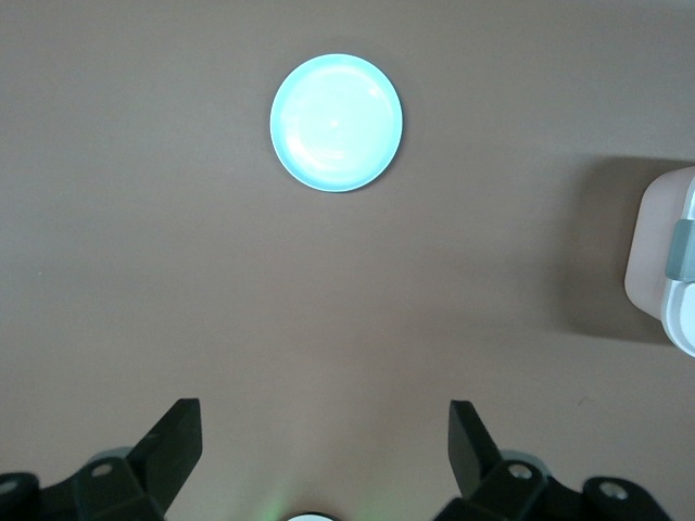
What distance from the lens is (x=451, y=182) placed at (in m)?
0.596

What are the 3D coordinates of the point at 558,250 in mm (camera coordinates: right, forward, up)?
(296, 597, 21)

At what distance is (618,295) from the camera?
599 mm

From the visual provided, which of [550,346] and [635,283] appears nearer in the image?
[635,283]

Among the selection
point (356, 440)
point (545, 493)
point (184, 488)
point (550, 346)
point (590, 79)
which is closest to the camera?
point (545, 493)

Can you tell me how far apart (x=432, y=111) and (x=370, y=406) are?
451mm

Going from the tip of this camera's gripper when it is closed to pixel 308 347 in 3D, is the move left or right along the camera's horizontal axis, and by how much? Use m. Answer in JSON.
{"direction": "left", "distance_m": 0.055}

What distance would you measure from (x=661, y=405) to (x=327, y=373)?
501 millimetres

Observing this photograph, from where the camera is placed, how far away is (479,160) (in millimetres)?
587

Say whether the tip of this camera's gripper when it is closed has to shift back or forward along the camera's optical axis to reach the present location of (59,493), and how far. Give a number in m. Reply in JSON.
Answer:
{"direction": "back", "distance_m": 0.062}

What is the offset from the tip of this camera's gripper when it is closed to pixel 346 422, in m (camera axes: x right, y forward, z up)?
(0.004, 0.505, -0.189)

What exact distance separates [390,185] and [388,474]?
460 millimetres

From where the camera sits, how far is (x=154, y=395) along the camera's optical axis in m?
0.694

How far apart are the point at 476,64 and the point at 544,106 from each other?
109 millimetres

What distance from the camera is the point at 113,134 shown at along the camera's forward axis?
0.629m

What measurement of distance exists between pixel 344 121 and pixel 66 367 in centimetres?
61.0

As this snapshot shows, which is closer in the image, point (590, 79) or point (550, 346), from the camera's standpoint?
point (590, 79)

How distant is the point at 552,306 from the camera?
610 millimetres

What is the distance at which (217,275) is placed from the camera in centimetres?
65.0

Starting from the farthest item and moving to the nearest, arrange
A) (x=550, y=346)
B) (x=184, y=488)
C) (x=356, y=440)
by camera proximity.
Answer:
1. (x=184, y=488)
2. (x=356, y=440)
3. (x=550, y=346)

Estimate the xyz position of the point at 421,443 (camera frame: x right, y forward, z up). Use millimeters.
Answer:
(112, 663, -282)

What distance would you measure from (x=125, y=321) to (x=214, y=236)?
21.1cm

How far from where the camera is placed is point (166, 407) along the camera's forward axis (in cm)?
69.5

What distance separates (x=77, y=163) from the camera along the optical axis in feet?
2.106

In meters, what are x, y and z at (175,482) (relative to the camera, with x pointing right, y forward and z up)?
(-0.055, 0.131, -0.068)

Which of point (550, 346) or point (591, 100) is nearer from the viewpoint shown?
point (591, 100)

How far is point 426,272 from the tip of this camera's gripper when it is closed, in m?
0.474
